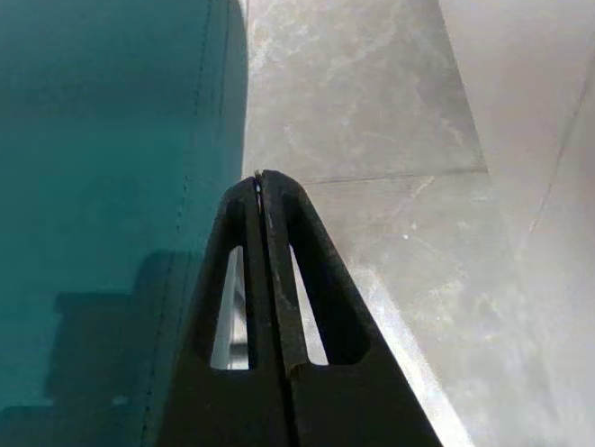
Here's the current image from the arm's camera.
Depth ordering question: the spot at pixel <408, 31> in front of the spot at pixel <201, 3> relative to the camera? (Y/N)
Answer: N
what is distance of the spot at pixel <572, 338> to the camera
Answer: 22.0 inches
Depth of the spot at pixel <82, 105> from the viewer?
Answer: 7.7 inches
